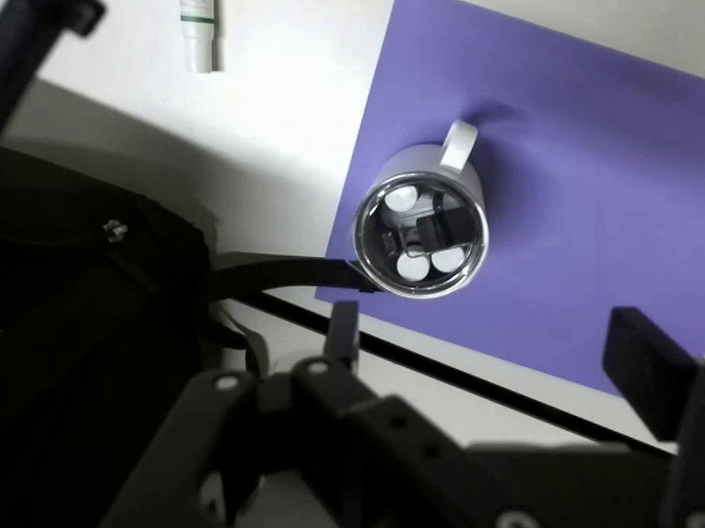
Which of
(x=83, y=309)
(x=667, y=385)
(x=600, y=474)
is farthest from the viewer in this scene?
(x=83, y=309)

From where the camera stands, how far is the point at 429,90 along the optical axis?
15.57 inches

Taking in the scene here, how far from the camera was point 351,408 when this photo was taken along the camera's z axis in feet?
0.323

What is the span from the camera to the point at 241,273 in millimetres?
459

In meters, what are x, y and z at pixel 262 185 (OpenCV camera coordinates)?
(-0.074, -0.065, 0.451)

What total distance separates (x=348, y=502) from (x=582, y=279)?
0.378 metres

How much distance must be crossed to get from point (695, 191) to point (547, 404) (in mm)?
221

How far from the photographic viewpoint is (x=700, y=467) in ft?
0.258

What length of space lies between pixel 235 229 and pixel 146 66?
0.467 ft

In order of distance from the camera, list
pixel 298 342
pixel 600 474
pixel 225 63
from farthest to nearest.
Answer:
pixel 298 342, pixel 225 63, pixel 600 474

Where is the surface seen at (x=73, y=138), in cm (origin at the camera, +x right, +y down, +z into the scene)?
(-22.9, -10.4, 46.1)

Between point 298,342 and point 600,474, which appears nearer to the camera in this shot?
point 600,474

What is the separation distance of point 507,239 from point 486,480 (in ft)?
1.218

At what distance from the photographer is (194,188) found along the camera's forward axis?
0.462 m

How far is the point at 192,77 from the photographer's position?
42.5 centimetres

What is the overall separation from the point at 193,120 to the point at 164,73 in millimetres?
40

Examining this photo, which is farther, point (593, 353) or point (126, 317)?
point (593, 353)

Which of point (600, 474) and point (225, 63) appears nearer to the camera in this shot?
point (600, 474)

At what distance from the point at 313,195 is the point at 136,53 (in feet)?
0.561

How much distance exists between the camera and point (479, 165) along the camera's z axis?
0.409 m

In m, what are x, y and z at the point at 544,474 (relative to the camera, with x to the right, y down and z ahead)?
(0.032, 0.035, 0.088)

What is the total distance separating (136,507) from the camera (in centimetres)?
8.1

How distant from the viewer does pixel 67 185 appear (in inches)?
15.14
